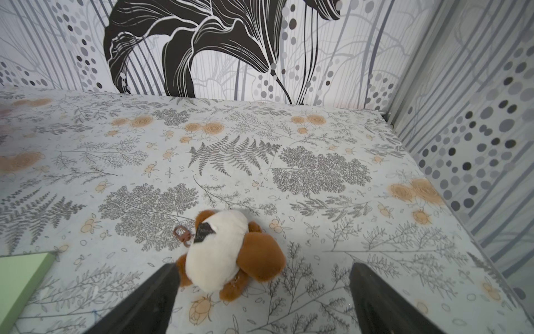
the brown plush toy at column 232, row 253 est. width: 7.9 cm
